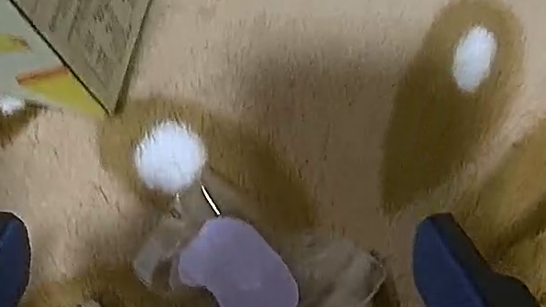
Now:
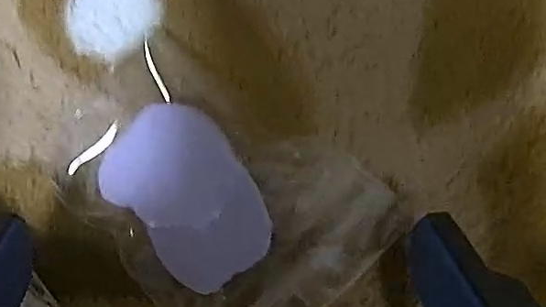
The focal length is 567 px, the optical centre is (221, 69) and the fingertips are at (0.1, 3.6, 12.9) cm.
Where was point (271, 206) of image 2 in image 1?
[295, 274]
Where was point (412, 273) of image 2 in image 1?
[412, 291]
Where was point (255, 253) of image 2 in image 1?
[288, 306]
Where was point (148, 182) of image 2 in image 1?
[210, 266]
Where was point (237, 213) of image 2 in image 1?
[273, 281]
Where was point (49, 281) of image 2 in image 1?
out of view
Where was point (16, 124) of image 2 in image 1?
[111, 241]
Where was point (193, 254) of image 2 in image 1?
out of view
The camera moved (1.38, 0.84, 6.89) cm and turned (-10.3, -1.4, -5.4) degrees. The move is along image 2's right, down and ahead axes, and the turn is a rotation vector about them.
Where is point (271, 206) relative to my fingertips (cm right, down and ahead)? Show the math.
Match in image 1: (295, 274)
Lens distortion: too large to triangulate
Depth by eye ≈ 12.4 cm
Right of the camera = (x - centre x) · depth / focal length = (271 - 221) · 12.4 / 567 = 1.1 cm
Down from the camera = (y - centre y) · depth / focal length = (206 - 69) · 12.4 / 567 = 3.0 cm
From the fingertips = (right, down, depth) - fingertips = (1.1, 3.0, 12.4) - (0.1, 3.6, 12.9) = (1.0, -0.6, -0.5) cm
Is that point where the fingertips would close? yes
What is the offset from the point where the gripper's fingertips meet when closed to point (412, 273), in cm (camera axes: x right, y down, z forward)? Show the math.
Match in image 1: (412, 291)
Lens distortion: too large to triangulate
Depth by eye ≈ 11.0 cm
Right of the camera ≈ 4.1 cm
Down from the camera ≈ 4.3 cm
From the fingertips = (right, down, depth) - fingertips = (4.1, 4.3, 11.0) - (0.1, 3.6, 12.9) = (4.0, 0.7, -1.9) cm
Is that point where the fingertips would close? maybe
